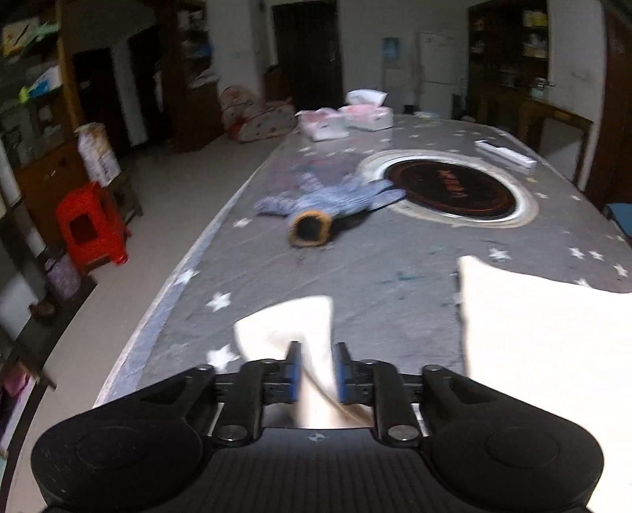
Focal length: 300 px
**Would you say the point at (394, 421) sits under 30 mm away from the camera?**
nope

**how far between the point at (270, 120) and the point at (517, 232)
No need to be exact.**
3233 mm

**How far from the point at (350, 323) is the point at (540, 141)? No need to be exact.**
3255 mm

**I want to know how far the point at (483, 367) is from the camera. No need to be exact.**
180 mm

